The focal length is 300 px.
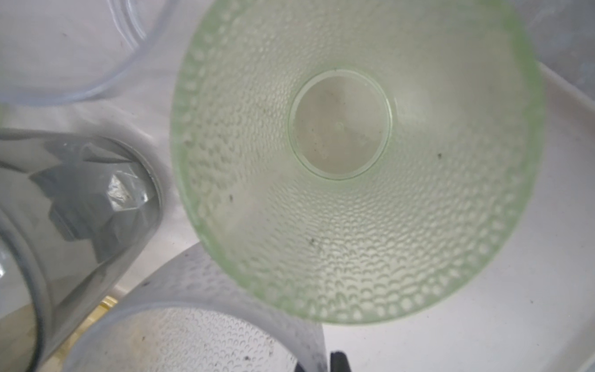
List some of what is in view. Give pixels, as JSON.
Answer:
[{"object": "dimpled pale green glass", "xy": [355, 127]}]

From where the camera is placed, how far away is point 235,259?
0.224 feet

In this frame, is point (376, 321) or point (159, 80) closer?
point (376, 321)

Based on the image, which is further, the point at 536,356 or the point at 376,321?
the point at 536,356

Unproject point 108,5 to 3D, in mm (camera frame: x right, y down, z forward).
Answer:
(-77, -69, 133)

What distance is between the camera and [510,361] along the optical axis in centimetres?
15.5

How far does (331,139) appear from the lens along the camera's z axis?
0.447 feet

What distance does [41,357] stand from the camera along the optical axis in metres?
0.082

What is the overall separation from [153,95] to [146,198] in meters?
0.043

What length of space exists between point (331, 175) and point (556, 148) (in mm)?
103

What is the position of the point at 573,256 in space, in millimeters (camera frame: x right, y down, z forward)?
(139, 33, 137)

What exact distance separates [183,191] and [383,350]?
0.487ft

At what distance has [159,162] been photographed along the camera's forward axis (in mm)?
148

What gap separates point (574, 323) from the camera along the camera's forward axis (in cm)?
14.5

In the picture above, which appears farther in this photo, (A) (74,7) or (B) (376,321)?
(A) (74,7)

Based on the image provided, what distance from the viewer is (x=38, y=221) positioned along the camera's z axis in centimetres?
8.1

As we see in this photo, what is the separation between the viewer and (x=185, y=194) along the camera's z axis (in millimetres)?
65
